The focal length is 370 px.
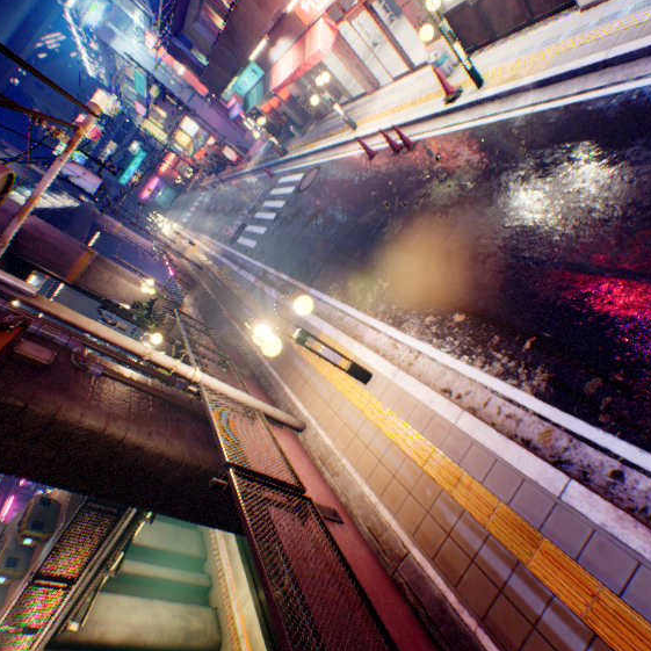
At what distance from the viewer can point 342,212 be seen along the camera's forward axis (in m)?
11.2

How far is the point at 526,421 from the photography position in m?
4.46

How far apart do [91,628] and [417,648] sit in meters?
13.3

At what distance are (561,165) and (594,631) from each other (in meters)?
6.02

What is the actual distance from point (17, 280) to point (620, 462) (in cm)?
685

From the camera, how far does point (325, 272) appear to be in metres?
10.1

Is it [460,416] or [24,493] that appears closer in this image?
[460,416]

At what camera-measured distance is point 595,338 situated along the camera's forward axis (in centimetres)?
436

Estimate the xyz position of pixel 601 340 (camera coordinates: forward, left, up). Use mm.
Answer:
(4298, -3148, -163)

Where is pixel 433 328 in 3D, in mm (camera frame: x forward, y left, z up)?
(6248, -1800, -46)

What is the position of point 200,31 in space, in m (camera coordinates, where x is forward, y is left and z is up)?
(17.27, 6.09, 14.26)

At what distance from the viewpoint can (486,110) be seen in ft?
27.1

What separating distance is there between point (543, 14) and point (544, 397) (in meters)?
8.53

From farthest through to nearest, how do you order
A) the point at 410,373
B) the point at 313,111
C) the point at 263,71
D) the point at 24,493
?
the point at 24,493 > the point at 313,111 > the point at 263,71 > the point at 410,373

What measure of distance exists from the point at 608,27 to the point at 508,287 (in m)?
5.28

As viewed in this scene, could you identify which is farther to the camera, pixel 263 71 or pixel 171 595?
pixel 263 71

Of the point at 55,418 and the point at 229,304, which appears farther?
the point at 229,304

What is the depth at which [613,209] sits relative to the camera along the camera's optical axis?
16.2 feet

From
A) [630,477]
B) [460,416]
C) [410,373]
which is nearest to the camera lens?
[630,477]

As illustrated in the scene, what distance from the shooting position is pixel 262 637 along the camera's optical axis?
13.2 metres

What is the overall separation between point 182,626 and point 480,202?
16.9 meters

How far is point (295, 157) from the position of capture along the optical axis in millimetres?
18409

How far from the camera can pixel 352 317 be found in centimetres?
813
